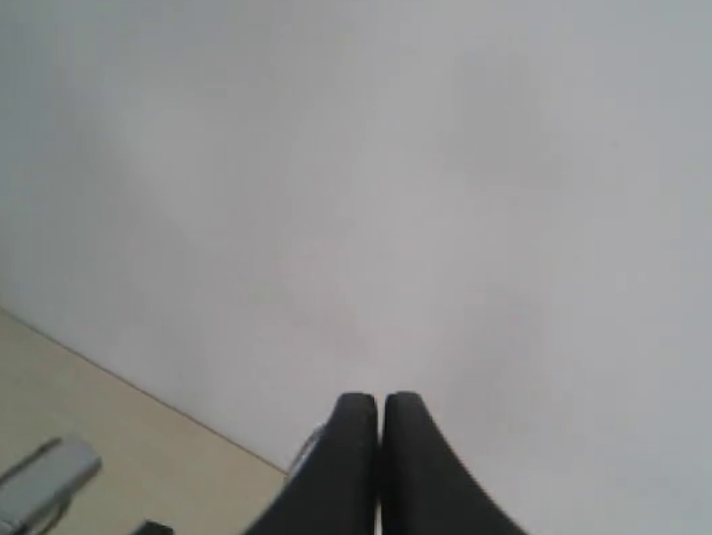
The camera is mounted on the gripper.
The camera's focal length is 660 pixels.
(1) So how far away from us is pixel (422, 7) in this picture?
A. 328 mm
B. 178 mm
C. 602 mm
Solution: C
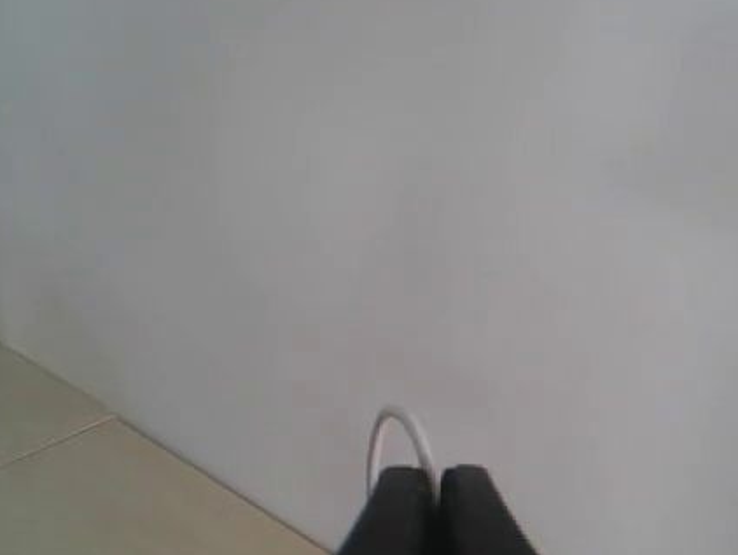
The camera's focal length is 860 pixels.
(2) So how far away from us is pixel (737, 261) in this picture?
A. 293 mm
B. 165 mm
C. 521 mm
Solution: C
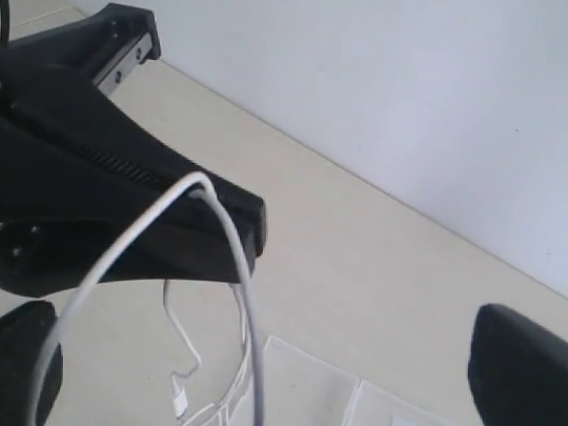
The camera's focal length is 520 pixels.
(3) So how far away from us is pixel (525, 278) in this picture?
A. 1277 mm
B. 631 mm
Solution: B
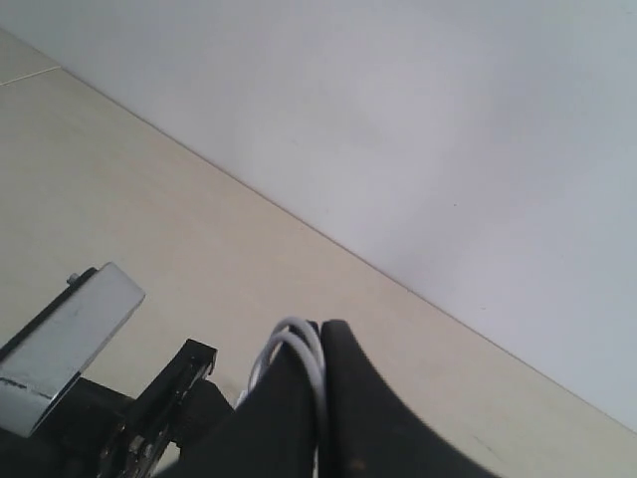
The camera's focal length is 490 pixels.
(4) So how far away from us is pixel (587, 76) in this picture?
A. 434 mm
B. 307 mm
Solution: A
